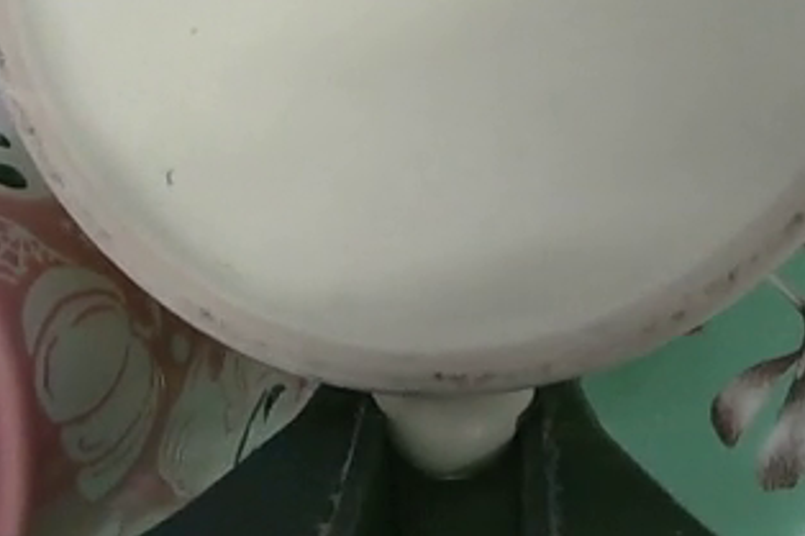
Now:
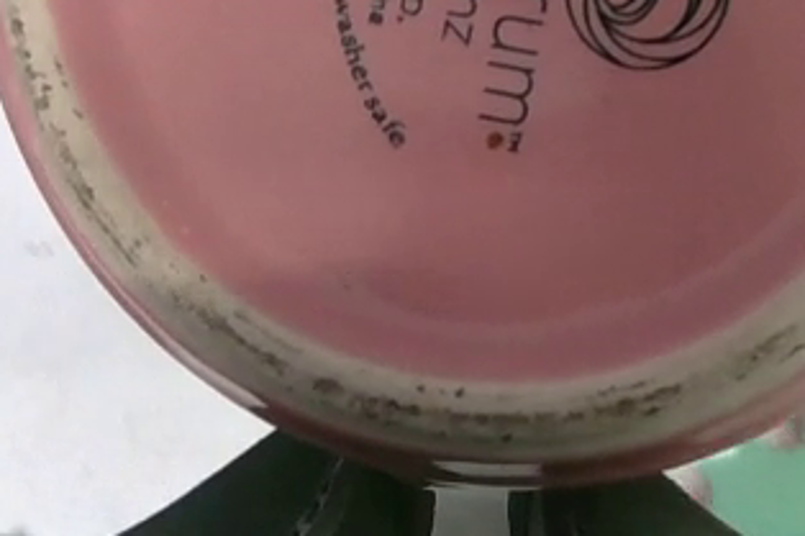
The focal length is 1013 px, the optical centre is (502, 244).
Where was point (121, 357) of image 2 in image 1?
out of view
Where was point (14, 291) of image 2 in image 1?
out of view
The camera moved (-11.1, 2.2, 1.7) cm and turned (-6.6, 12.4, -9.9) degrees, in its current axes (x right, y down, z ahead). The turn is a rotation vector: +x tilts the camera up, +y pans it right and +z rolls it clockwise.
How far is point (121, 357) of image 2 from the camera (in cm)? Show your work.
Same point in image 1: out of view, so can't triangulate
Depth: about 20.7 cm
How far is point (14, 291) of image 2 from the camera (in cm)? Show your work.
Same point in image 1: out of view, so can't triangulate
Depth: about 20.4 cm
